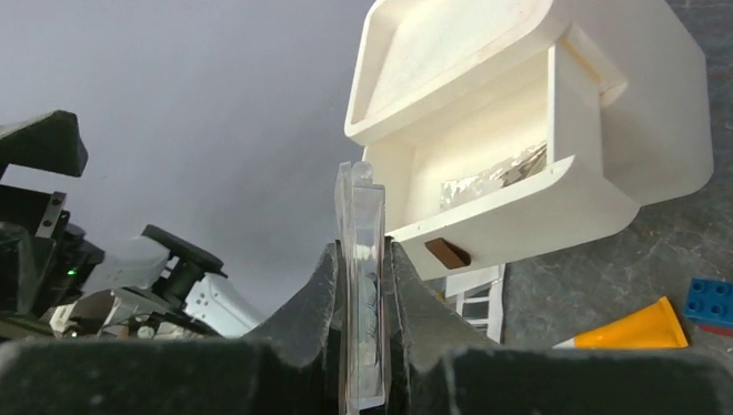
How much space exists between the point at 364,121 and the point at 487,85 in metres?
0.143

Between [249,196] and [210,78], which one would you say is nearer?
[210,78]

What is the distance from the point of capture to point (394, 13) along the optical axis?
58.2 centimetres

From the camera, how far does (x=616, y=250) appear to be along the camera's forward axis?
48.5 centimetres

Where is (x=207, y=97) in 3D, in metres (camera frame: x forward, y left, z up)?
(0.720, 0.239, 0.166)

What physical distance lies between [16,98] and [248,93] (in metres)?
0.323

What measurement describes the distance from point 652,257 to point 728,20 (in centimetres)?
28.3

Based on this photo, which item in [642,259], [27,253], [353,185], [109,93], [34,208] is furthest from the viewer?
[109,93]

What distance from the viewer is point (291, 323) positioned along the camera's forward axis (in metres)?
0.085

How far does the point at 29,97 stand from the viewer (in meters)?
0.681

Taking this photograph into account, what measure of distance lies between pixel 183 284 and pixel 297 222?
0.238m

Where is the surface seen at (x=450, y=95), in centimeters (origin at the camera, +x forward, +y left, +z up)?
(41.6, -7.3, 9.7)

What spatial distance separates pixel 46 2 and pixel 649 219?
76.6cm

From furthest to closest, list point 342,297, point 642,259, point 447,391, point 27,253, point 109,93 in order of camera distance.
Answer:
point 109,93 > point 642,259 > point 27,253 > point 342,297 > point 447,391

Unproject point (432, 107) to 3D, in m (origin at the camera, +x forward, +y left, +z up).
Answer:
(0.437, -0.061, 0.092)

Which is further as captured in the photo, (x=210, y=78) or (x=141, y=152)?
(x=141, y=152)

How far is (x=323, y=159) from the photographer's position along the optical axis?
80.7 centimetres

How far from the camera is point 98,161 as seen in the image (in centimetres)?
75.1

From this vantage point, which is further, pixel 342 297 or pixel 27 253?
pixel 27 253

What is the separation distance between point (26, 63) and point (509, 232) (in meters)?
0.685

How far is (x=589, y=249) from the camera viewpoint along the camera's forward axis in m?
0.512

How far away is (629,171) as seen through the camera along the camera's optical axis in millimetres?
441

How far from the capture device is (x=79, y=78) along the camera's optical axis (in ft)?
2.221
